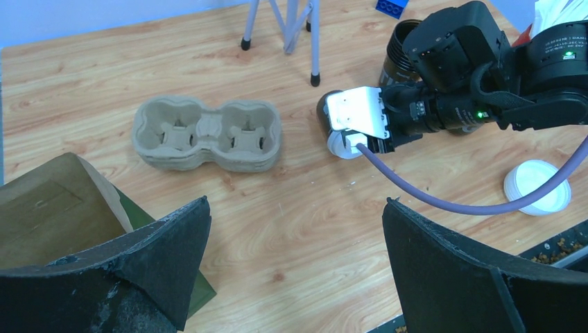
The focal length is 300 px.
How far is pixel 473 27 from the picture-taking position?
240 mm

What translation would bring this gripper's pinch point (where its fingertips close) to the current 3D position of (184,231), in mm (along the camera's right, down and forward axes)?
(-42, 6, -36)

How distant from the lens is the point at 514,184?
0.50 meters

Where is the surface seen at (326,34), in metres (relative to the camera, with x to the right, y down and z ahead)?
(0.062, -0.302, 0.667)

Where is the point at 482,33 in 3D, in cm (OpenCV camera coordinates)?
(15.0, -11.1, 24.1)

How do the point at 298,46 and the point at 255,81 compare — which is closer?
the point at 255,81

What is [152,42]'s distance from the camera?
2.003 feet

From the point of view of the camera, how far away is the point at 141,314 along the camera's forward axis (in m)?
0.08

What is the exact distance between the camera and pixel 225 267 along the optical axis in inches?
17.25

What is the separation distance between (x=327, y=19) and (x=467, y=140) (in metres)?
0.40

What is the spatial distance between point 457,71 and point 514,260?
24.2cm

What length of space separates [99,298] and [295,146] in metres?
0.48

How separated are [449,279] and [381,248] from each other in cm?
40.6

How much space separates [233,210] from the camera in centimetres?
47.6

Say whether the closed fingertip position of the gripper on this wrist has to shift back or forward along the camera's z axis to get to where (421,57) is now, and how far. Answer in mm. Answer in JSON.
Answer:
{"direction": "forward", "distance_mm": 122}

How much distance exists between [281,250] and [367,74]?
0.40 meters

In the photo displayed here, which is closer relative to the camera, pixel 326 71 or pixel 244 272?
pixel 244 272

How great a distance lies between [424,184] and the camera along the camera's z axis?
0.53 m

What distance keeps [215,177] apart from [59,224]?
25.7cm

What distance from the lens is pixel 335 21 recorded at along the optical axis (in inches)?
27.08

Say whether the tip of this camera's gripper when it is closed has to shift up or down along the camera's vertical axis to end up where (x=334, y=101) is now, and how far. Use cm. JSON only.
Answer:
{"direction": "up", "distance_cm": 9.2}

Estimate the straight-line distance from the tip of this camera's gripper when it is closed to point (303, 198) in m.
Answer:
0.35

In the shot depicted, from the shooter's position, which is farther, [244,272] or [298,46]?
[298,46]

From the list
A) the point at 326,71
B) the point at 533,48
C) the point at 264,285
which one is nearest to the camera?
the point at 533,48

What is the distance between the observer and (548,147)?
587 millimetres

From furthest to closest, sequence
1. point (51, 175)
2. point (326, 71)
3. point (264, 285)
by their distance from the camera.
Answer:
point (326, 71), point (264, 285), point (51, 175)

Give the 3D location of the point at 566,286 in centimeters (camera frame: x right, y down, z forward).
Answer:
(4.4, 1.9, 4.9)
